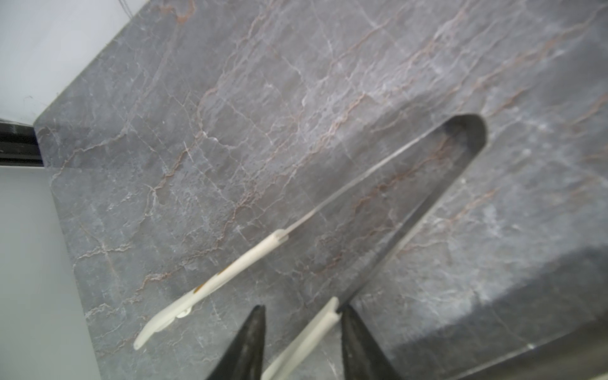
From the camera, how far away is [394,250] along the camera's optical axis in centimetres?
8.7

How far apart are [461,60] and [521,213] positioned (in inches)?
2.14

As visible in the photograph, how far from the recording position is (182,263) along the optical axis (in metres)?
0.130

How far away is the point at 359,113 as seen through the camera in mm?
89

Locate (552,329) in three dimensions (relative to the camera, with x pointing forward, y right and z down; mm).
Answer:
(72, 85, 43)

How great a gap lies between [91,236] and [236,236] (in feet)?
0.443

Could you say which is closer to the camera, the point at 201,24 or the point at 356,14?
the point at 356,14

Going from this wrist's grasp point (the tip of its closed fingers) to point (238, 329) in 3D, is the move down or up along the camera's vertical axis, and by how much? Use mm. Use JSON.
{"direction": "down", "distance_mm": 21}

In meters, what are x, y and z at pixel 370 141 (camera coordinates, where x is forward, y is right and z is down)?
(0.088, 0.028, -0.020)

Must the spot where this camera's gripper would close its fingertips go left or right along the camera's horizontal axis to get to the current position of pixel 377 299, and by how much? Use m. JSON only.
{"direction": "right", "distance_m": 0.032}

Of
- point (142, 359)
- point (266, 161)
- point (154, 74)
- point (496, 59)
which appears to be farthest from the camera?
point (142, 359)

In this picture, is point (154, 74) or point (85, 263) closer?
point (154, 74)

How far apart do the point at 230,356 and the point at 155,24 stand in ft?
0.545

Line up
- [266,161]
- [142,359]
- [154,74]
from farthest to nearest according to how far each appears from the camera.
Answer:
1. [142,359]
2. [154,74]
3. [266,161]

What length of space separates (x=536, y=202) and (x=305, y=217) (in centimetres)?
8.2

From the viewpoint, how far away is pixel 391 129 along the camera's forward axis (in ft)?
0.278

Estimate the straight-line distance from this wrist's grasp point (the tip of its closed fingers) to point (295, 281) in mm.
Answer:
13

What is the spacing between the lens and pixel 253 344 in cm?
7.1

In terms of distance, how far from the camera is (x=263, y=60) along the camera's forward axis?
103 mm

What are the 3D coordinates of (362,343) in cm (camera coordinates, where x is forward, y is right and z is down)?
(6.9, 2.0, 4.6)

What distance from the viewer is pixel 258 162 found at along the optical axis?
0.352ft

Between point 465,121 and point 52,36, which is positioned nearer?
point 465,121

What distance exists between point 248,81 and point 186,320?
13.8 cm

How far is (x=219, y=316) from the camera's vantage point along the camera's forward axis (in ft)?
0.402

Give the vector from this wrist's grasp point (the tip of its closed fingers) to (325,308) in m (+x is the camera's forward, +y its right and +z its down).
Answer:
(0.004, 0.011, 0.001)

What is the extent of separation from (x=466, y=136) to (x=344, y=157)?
0.044 meters

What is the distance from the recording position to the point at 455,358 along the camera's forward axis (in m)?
0.082
